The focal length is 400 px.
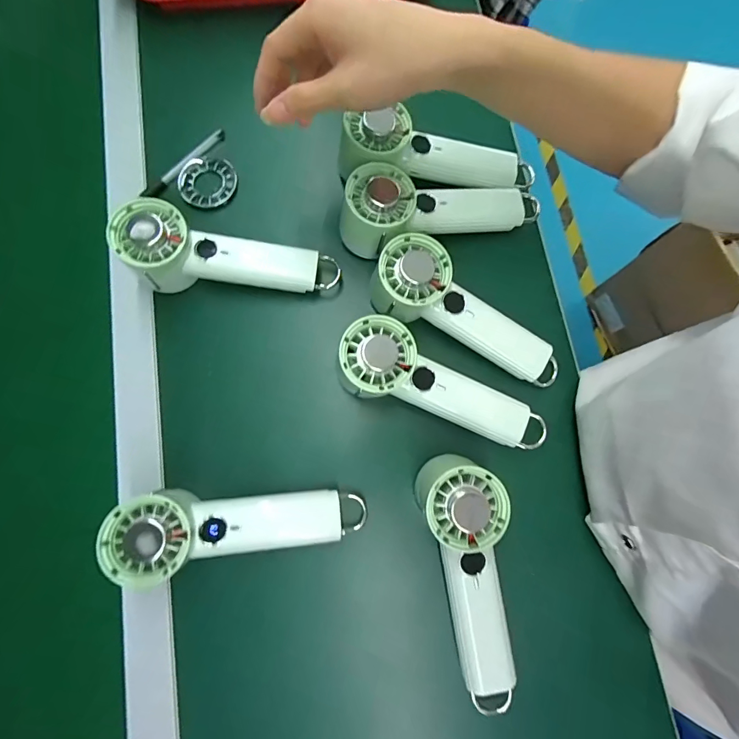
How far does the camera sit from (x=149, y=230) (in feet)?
1.10

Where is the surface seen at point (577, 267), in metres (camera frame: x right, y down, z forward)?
(0.615, -0.301, 1.188)

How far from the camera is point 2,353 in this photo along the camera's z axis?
41.8cm

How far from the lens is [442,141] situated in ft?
1.30

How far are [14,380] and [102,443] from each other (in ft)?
0.35

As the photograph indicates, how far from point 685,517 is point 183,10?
66.4 centimetres

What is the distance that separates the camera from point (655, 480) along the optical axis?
0.872ft

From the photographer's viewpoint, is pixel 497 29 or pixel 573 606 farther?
pixel 573 606

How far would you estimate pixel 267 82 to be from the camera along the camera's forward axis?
30.0 centimetres

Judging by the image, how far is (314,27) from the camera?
10.06 inches

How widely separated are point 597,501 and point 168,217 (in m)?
0.44

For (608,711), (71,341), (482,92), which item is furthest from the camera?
(71,341)

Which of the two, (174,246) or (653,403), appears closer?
(653,403)

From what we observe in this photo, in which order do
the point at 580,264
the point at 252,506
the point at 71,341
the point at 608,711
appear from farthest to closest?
the point at 580,264 → the point at 71,341 → the point at 608,711 → the point at 252,506

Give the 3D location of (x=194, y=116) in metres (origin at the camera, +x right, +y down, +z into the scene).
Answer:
(-0.206, -0.298, 0.473)

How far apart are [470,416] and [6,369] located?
18.51 inches

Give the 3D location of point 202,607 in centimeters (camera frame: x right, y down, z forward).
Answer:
(-17.5, 24.9, 42.0)

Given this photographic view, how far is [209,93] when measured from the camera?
1.532 feet

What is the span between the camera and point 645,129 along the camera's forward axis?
11.95 inches

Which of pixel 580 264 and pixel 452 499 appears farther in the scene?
pixel 580 264

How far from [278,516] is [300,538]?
2.6cm

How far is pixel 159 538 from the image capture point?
295 millimetres

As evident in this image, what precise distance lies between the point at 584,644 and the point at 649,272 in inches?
33.18
